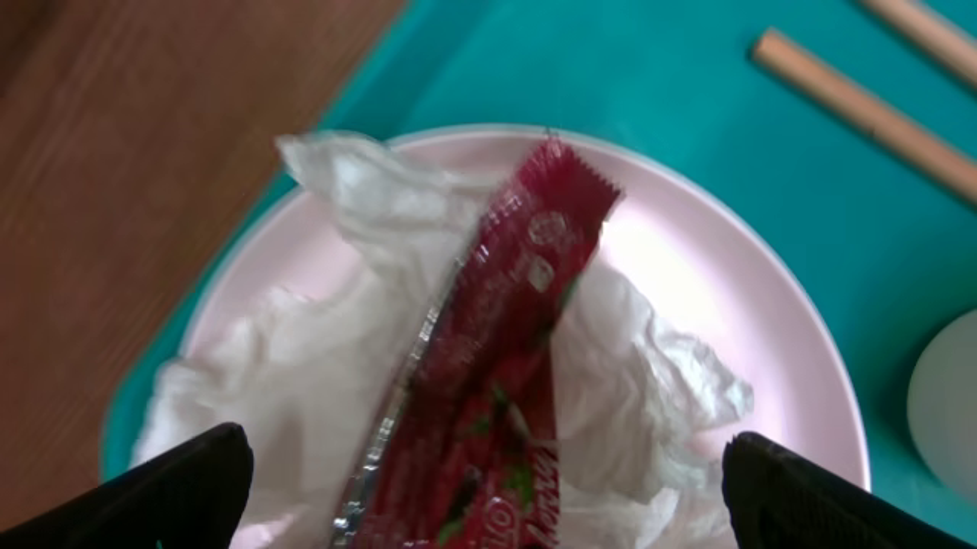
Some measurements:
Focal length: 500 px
If we only count the gripper's forward direction, how far is the teal tray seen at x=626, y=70 from the fingertips?
1. 9.0 centimetres
2. 15.9 centimetres
1. 9.0 centimetres
In the approach direction, what's the distance between the fingertips and the red shiny foil-like wrapper?
1. 1.1 centimetres
2. 2.5 centimetres
1. 1.1 centimetres
What would it take, sideways and vertically, for the arm to point at the teal tray?
1. 4.1 centimetres right, 6.2 centimetres down
2. 4.1 centimetres right, 6.2 centimetres up
3. 4.1 centimetres left, 6.2 centimetres up
4. 4.1 centimetres left, 6.2 centimetres down
2. 4.1 centimetres right, 6.2 centimetres up
Which way should you move, and how far in each direction, so you point directly at the red shiny foil-like wrapper?
0.2 centimetres left, 1.2 centimetres down.
